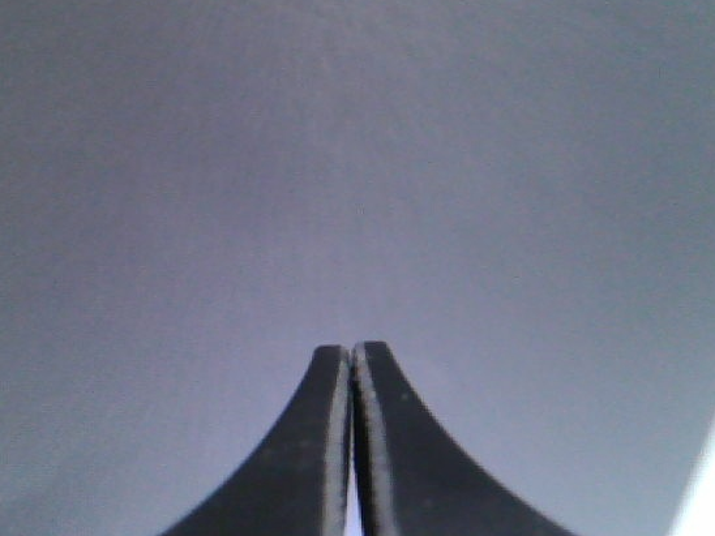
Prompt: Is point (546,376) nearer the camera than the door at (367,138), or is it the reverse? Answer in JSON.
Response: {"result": "door at (367,138)"}

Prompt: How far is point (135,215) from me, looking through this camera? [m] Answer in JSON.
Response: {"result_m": 0.186}

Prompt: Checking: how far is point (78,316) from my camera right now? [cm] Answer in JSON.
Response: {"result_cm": 19.2}

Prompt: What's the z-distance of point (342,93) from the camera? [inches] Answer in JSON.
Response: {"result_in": 7.7}

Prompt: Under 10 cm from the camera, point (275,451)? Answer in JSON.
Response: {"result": true}

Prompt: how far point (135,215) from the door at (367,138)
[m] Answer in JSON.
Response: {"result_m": 0.075}

